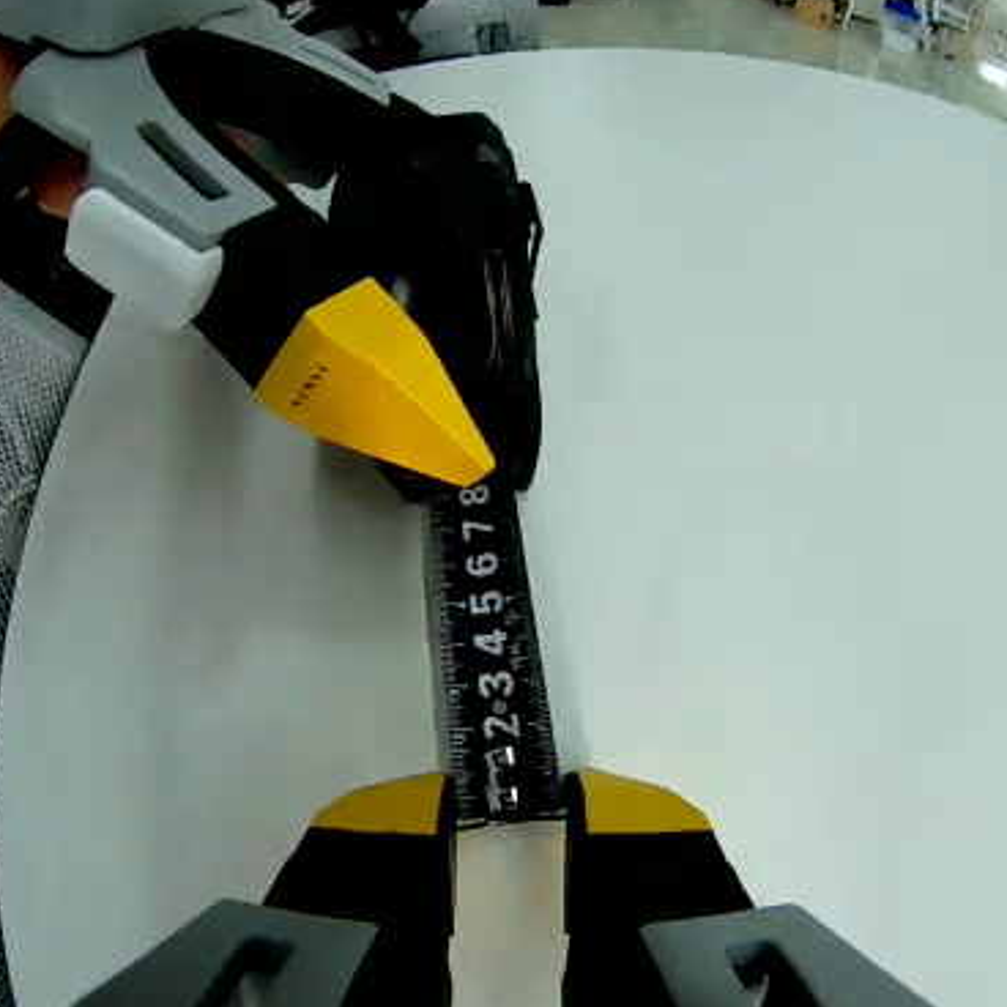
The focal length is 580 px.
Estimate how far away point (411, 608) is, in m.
0.15
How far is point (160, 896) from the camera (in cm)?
11.0
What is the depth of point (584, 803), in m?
0.09
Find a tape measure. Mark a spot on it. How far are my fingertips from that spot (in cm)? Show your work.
Where the fingertips would meet: at (529, 748), depth ≈ 12.5 cm
Tape measure: at (496, 740), depth ≈ 11.0 cm
Forward = object depth - fingertip depth = 11.0 - 12.5 = -1.5 cm
Right of the fingertips ≈ -0.7 cm
Down from the fingertips ≈ -0.9 cm
Distance = √(forward² + right² + down²) = √((-1.5)² + (-0.7)² + (-0.9)²) = 1.9 cm
